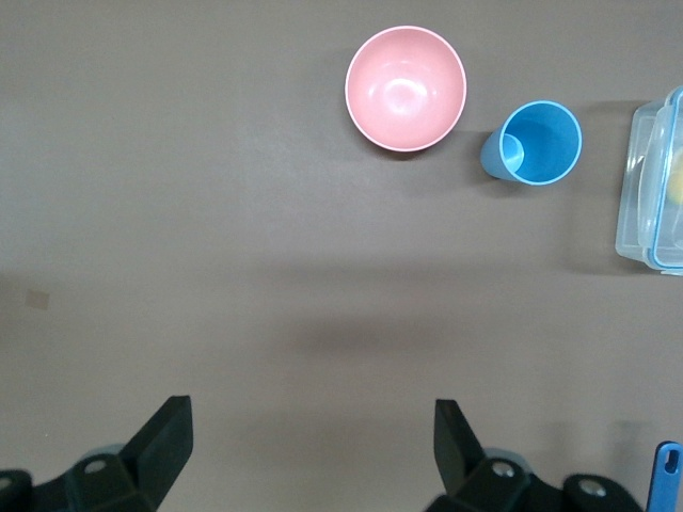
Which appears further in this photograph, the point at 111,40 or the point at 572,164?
the point at 111,40

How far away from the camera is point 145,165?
52.7 cm

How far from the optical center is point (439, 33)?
19.90 inches

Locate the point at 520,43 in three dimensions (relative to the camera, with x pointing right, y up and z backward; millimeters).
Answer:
(218, 265, -505)

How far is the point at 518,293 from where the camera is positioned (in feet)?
1.783

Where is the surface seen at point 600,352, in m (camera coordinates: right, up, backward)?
(0.346, -0.128, -0.552)

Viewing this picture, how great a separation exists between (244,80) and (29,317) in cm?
42.9

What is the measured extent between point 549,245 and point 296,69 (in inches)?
15.50

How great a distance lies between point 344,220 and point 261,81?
0.201m

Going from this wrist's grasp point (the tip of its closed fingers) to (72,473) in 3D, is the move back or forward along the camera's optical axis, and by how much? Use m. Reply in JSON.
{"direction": "back", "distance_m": 0.061}

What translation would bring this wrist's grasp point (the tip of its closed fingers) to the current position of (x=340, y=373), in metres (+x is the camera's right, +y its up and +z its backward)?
(0.007, -0.097, -0.395)

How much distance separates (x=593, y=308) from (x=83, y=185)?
0.689m

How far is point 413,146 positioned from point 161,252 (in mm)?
348

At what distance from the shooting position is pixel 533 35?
0.504 metres

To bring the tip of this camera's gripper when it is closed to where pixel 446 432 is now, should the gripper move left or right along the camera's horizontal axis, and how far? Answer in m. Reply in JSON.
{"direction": "right", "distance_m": 0.043}

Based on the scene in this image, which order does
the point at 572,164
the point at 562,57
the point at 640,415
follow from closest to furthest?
the point at 572,164 → the point at 562,57 → the point at 640,415

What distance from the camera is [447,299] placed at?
54.5cm

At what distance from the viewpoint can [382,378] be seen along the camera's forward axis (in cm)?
55.9

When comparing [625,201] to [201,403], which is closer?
[625,201]

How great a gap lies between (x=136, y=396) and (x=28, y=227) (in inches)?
10.45

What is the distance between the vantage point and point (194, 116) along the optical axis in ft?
1.703

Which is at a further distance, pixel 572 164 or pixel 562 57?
pixel 562 57

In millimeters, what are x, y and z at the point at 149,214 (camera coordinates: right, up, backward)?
(-252, 56, -534)

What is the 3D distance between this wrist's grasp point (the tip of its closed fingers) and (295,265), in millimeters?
384

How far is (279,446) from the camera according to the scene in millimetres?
572

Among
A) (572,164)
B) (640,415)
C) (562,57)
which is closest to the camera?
(572,164)

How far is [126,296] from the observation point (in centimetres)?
54.8
